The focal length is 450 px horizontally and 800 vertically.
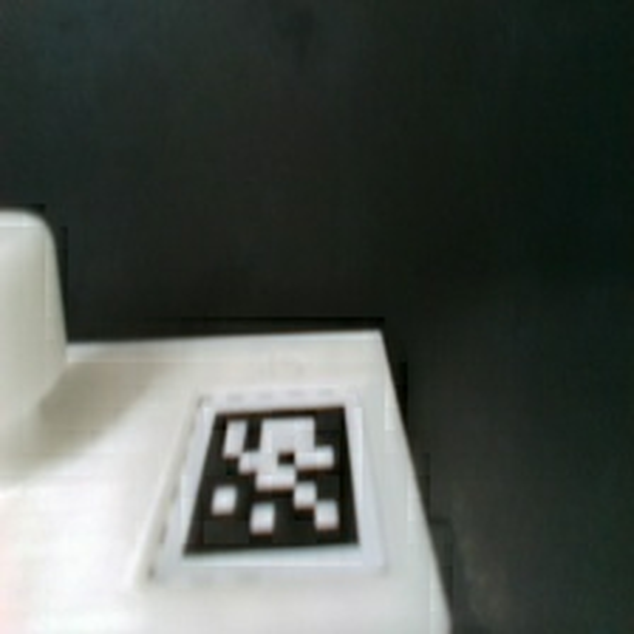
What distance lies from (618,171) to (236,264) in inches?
3.09

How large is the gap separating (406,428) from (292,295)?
0.098 feet

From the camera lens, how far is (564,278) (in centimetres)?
9.4

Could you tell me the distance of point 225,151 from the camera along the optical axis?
0.294ft

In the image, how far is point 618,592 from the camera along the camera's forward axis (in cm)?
10.5

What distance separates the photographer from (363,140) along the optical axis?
8.9cm

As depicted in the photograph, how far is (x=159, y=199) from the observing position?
91 millimetres

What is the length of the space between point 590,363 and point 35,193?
0.385ft

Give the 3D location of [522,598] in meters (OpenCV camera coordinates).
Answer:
(0.047, 0.038, 0.105)

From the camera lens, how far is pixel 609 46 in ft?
0.285

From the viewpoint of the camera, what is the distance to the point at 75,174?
3.55 inches

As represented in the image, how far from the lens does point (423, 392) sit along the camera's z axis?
0.097 meters

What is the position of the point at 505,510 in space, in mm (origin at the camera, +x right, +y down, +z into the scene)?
(42, 25, 101)

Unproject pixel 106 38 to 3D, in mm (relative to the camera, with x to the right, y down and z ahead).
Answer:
(-41, -30, 86)

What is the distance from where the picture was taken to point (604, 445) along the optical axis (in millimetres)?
99

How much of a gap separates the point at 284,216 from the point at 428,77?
0.106 feet
